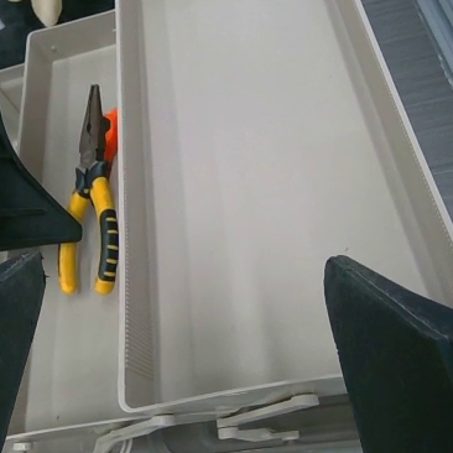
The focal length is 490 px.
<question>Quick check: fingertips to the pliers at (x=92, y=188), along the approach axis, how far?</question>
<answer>15.8 cm.</answer>
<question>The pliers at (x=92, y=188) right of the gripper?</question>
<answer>No</answer>
